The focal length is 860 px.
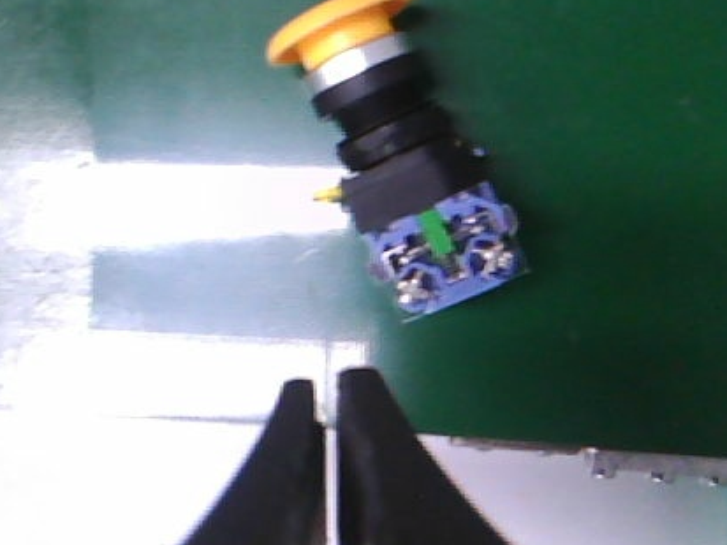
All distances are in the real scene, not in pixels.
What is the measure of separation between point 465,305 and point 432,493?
0.14 metres

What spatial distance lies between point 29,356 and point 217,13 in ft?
0.35

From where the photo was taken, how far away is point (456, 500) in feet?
0.28

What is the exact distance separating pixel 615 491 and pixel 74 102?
20.8 cm

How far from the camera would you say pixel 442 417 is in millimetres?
228

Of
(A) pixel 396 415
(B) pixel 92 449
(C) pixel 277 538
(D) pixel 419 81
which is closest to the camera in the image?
(C) pixel 277 538

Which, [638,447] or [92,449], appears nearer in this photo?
[638,447]

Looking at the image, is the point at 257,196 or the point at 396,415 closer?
the point at 396,415

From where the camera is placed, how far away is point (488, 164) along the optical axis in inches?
8.79

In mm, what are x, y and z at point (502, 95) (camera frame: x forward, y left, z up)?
(222, -36, 45)

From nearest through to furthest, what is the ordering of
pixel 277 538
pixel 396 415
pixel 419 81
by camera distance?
pixel 277 538 → pixel 396 415 → pixel 419 81

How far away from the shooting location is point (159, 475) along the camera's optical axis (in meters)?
0.30

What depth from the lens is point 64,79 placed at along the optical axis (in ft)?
0.75

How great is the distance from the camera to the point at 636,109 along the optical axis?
0.723ft

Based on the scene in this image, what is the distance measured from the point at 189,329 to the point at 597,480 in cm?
14.7

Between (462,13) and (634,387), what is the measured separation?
104 mm

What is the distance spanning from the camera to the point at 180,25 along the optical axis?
0.742 ft

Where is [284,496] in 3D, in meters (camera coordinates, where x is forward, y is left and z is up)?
(0.084, 0.008, -0.021)

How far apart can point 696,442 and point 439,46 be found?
0.12m

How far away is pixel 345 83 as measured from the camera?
8.04 inches

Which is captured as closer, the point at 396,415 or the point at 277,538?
the point at 277,538

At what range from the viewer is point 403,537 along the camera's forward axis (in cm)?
7.7

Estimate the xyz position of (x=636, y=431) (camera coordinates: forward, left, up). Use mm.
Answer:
(224, -68, -39)
